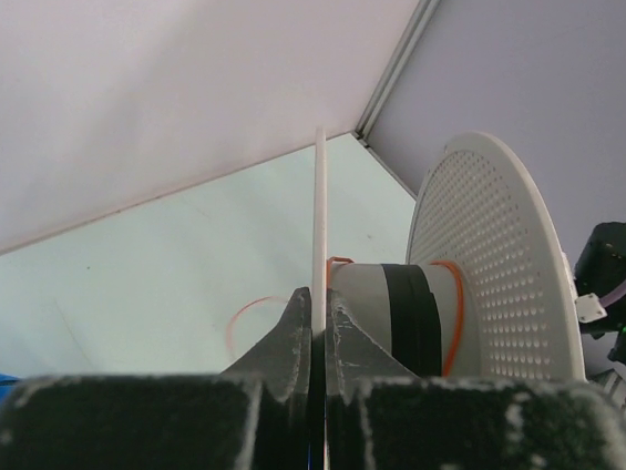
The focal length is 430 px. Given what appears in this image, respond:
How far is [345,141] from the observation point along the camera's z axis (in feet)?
3.292

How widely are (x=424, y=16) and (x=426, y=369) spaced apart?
849mm

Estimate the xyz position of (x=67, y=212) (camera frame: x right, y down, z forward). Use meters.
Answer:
(-0.357, -0.033, 0.629)

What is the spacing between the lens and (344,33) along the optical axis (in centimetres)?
75.0

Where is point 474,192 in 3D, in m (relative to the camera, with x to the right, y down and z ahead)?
(0.064, -0.017, 0.168)

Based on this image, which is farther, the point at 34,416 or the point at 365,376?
the point at 365,376

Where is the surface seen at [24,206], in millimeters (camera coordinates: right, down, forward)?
(-381, -37, 574)

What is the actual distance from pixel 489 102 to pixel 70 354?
2.674ft

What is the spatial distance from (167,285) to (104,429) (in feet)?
2.122

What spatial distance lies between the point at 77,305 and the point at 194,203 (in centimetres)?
25.1

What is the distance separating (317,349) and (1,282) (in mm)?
633

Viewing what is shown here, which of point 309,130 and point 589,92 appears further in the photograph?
point 309,130

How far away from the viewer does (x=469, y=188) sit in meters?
0.173

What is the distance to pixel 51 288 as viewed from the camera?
0.587m

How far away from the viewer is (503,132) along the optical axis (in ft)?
2.711

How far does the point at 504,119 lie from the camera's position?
81.4cm

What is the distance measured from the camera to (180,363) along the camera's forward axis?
22.88 inches

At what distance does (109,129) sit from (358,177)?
0.517 metres

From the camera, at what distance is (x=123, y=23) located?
1.577 ft

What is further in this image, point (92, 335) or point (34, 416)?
point (92, 335)

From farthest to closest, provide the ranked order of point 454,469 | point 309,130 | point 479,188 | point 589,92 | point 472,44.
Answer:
point 309,130, point 472,44, point 589,92, point 479,188, point 454,469

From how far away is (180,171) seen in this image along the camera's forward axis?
731mm

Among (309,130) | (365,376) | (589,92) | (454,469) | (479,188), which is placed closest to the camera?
(454,469)
